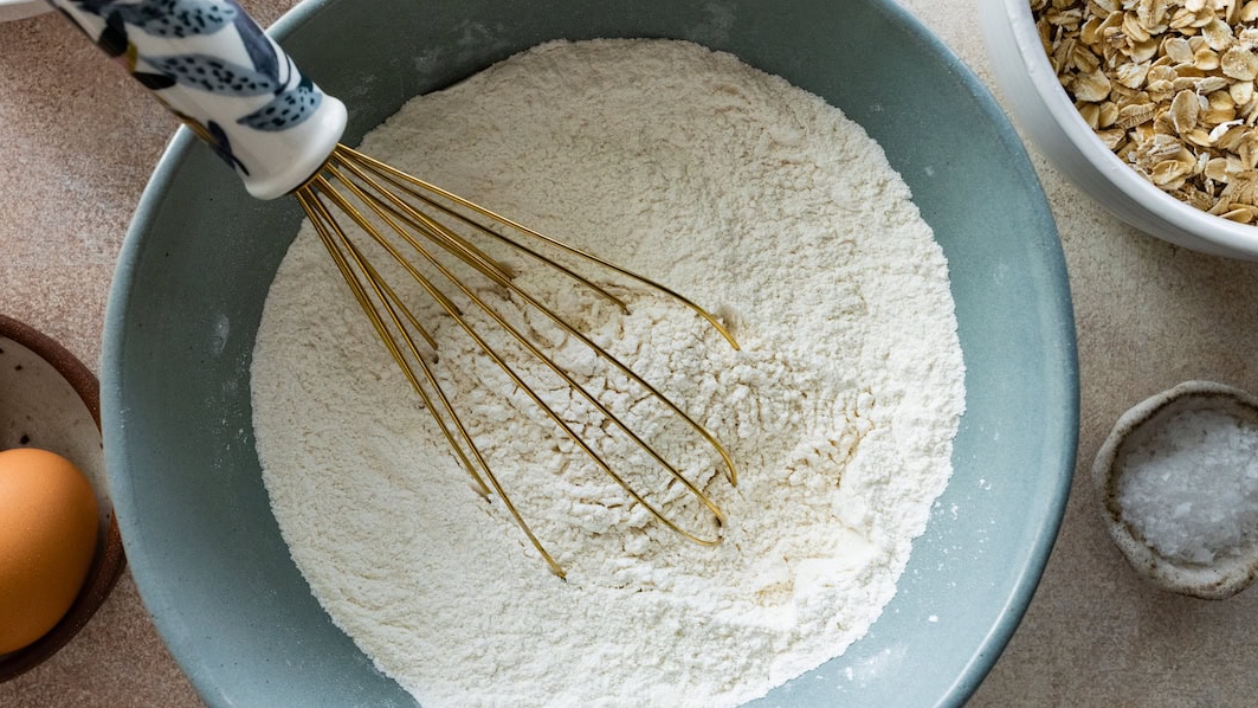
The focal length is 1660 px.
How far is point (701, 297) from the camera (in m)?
0.415
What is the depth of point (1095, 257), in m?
0.438
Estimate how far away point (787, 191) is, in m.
0.414
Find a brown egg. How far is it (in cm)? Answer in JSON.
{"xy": [0, 552], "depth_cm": 40.4}
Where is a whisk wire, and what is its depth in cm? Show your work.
Position in the image: (437, 248)
Opposite edges: (322, 171), (717, 529)
Size in pixels = sqrt((717 - 322)^2 + (529 - 171)^2) = 533 px
True size: about 12.9 cm
Depth = focal length * true size / size in pixels = 1660 * 12.9 / 533 = 40.2 cm
